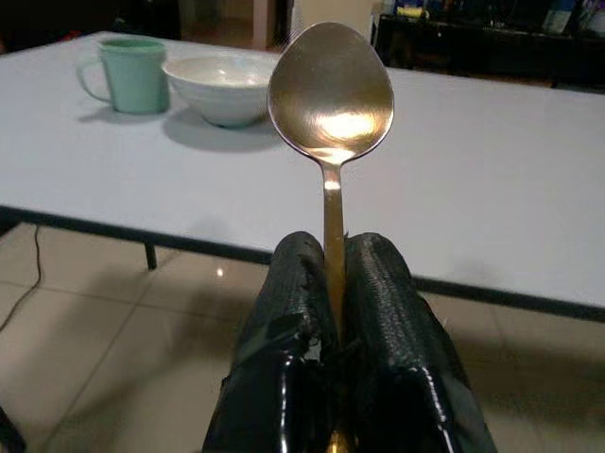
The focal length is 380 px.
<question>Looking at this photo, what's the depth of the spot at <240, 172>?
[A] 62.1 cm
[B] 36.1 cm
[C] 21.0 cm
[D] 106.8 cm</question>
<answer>B</answer>
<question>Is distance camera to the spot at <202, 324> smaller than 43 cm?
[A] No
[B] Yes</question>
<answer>A</answer>
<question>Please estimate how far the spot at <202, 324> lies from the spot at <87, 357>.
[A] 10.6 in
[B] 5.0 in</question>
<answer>A</answer>
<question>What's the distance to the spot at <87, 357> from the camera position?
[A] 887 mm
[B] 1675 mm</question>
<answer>A</answer>
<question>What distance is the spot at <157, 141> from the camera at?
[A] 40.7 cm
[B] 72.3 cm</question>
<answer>A</answer>
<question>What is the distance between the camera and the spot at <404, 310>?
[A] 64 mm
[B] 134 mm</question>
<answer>A</answer>
